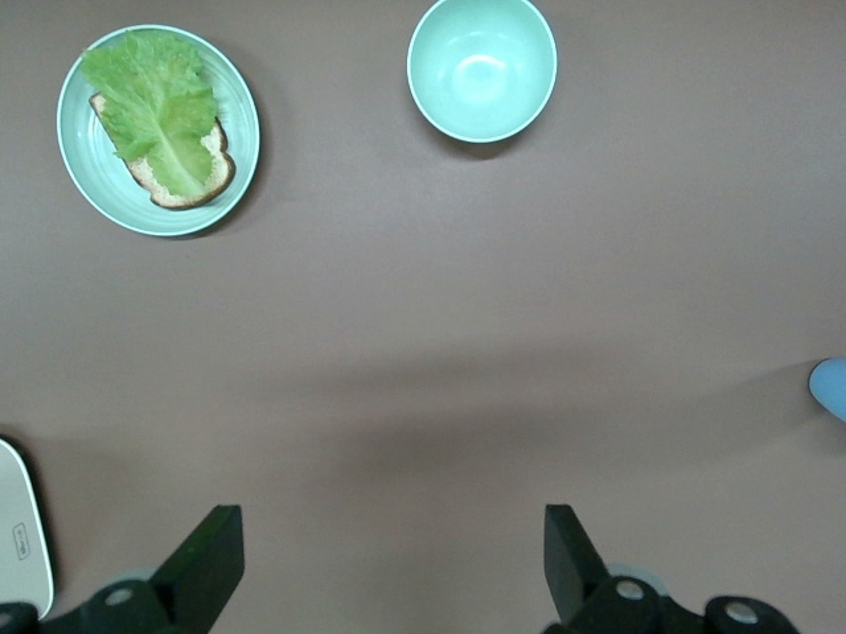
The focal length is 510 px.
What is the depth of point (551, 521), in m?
0.141
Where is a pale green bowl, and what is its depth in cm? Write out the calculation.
Pixel: (481, 70)
Endpoints: (407, 71), (557, 71)
Size in the image = 557 - 407 = 150 px
Physical size ≈ 13.6 cm
Distance = focal length * physical size / size in the image = 510 * 13.6 / 150 = 46.2 cm
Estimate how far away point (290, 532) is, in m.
0.583
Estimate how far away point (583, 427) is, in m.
0.560
